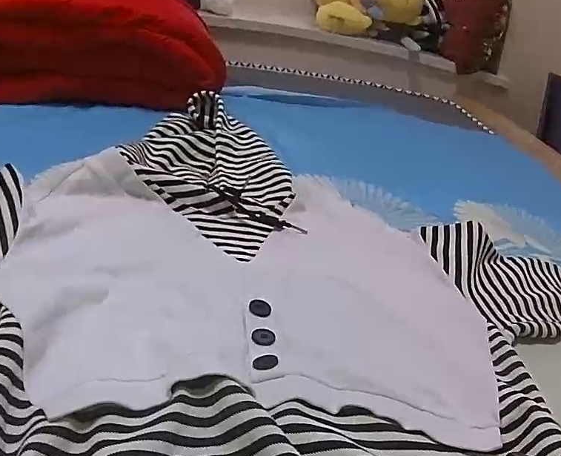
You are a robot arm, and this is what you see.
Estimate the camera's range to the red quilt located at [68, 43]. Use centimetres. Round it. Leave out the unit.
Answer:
93
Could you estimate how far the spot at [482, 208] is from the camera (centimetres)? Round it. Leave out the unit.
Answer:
86
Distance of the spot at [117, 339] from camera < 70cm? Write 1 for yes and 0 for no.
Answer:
1
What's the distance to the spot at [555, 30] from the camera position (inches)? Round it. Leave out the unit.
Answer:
63
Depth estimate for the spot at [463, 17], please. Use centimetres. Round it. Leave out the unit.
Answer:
163
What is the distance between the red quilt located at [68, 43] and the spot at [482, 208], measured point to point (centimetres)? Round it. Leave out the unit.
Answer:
76
